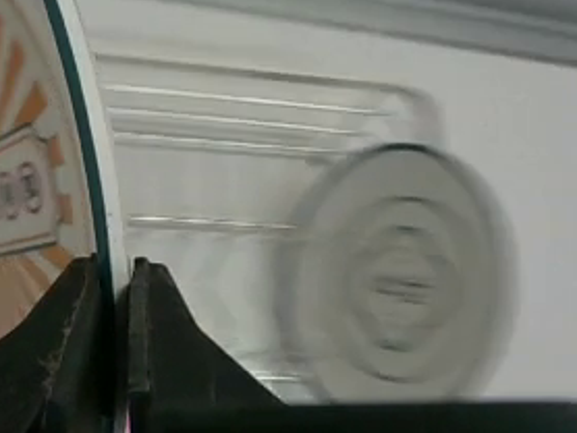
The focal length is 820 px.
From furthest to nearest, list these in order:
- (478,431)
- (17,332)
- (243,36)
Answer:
(243,36) > (17,332) > (478,431)

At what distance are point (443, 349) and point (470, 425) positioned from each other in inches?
23.98

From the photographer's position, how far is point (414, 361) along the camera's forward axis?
0.62 metres

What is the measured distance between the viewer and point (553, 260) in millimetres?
687

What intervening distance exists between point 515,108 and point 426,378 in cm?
24.7

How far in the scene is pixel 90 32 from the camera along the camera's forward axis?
1.953 feet

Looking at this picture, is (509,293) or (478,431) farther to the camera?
(509,293)

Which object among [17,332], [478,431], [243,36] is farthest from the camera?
[243,36]

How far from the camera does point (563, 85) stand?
74.2cm

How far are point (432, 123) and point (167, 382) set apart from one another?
0.61 metres

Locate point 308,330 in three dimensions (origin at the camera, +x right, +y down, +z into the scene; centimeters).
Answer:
(1.2, 8.1, 59.5)

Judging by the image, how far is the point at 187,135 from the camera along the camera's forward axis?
1.974 ft

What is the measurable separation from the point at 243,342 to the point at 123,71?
21.8 centimetres

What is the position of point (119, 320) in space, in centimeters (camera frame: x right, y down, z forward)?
(-2.7, 1.7, 12.9)

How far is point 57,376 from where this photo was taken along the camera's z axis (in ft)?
0.28

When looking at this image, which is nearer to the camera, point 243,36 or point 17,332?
point 17,332

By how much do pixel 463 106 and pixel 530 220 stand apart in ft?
0.35

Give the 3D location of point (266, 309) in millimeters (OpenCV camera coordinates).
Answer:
(-17, 66, 588)

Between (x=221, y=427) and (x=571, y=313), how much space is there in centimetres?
68.6

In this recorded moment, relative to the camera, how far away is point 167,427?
3.5 centimetres

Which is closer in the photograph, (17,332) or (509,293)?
(17,332)

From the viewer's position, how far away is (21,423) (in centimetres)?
7.1

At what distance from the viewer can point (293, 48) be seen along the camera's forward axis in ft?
2.15
